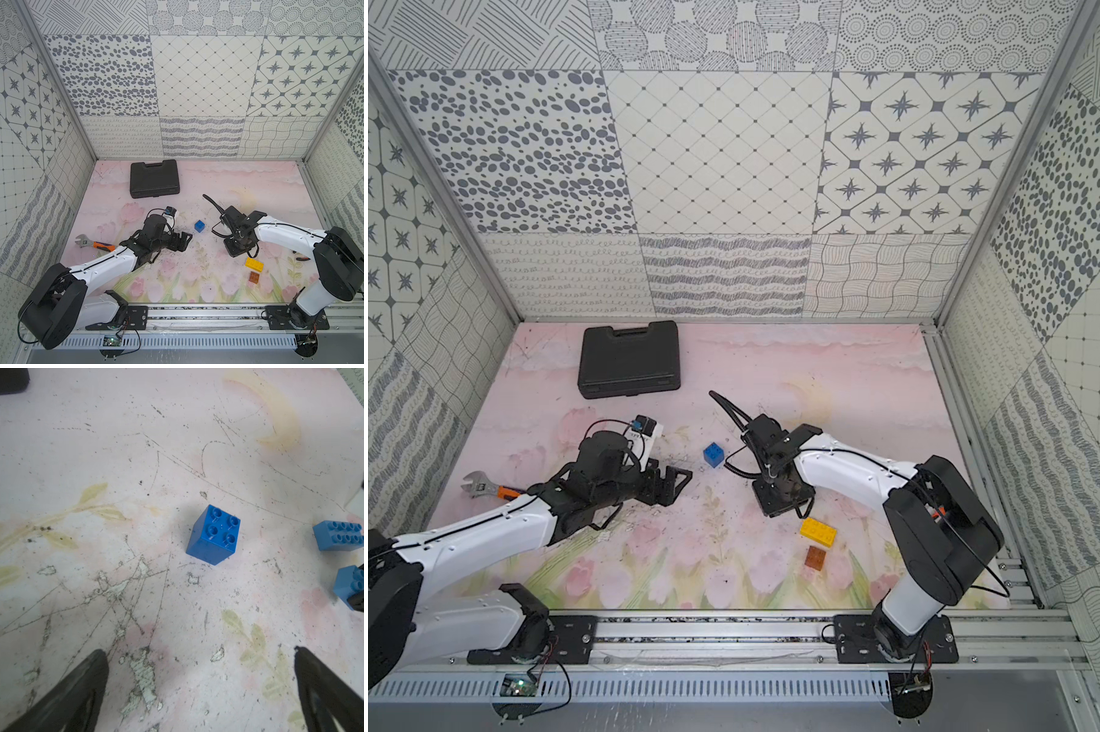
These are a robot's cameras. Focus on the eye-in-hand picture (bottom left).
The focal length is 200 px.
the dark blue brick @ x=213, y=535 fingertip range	3.4 in.
